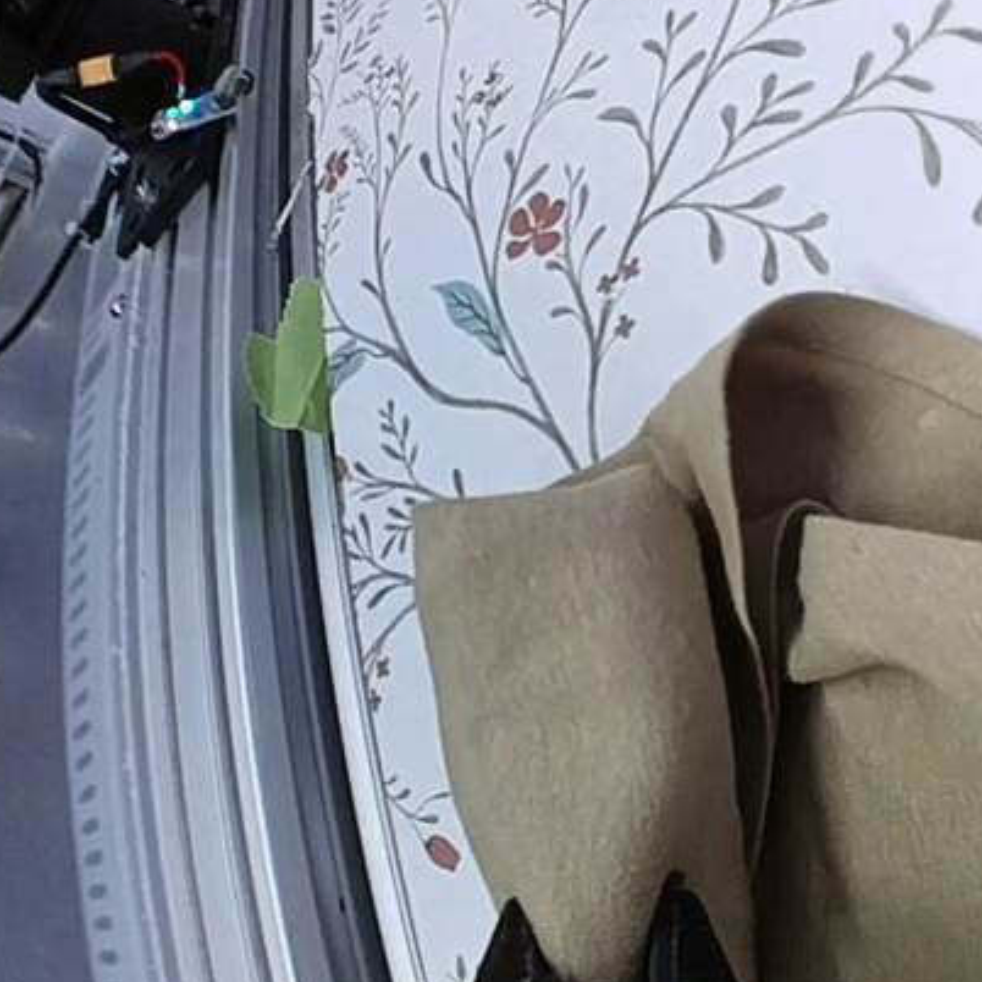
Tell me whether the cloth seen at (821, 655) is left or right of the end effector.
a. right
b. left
a.
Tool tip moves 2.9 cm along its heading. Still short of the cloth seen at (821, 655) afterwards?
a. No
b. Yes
a.
